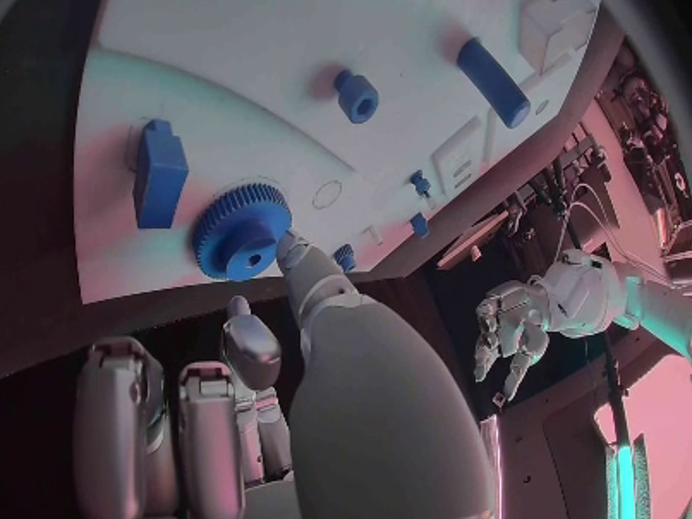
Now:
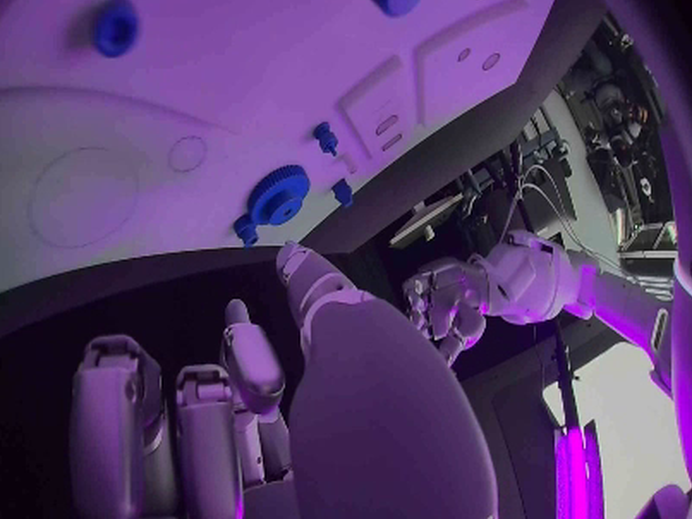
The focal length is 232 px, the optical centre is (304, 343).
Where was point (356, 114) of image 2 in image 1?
[443, 163]
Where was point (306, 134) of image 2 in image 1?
[405, 180]
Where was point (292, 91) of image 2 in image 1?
[407, 149]
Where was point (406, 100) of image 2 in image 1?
[478, 148]
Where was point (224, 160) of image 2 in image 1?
[348, 200]
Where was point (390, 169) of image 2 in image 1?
[455, 200]
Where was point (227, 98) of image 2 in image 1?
[372, 155]
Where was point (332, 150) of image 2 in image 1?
[426, 193]
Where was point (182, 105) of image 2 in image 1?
[347, 158]
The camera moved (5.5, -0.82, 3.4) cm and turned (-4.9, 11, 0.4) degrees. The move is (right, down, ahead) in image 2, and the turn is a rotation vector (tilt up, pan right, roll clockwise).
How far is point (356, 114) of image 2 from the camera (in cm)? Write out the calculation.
In image 1: (443, 163)
Lens distortion: too large to triangulate
Depth: about 13.9 cm
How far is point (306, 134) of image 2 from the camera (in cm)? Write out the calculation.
In image 1: (405, 180)
Lens distortion: too large to triangulate
Depth: about 14.9 cm
